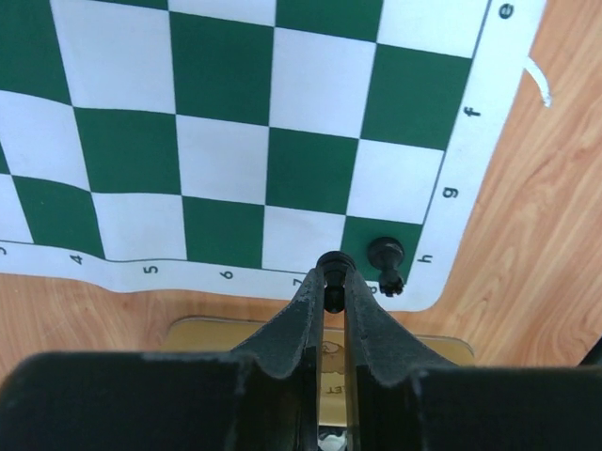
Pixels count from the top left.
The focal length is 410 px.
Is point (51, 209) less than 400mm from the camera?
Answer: yes
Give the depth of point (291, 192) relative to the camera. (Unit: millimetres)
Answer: 182
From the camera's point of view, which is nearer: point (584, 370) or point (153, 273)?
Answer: point (584, 370)
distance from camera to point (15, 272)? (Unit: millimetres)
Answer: 218
